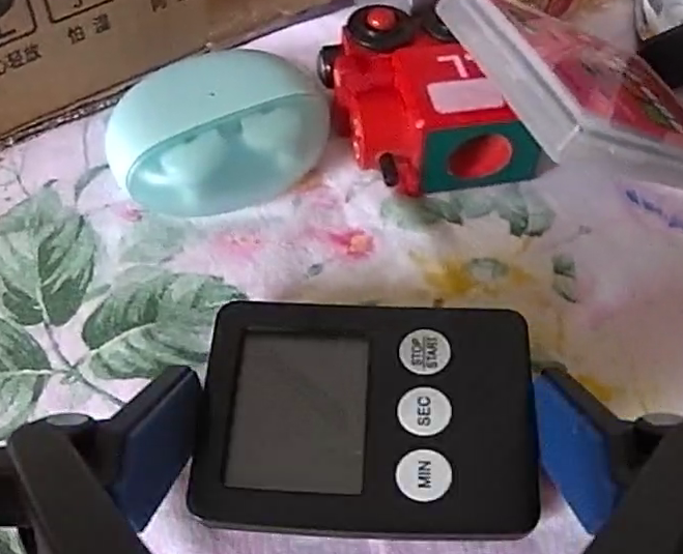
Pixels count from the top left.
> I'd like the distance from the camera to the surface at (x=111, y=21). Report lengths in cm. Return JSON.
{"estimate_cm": 20.2}
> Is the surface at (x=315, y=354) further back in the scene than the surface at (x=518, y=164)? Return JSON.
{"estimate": false}
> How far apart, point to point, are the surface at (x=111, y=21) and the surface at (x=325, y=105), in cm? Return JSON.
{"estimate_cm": 6.6}
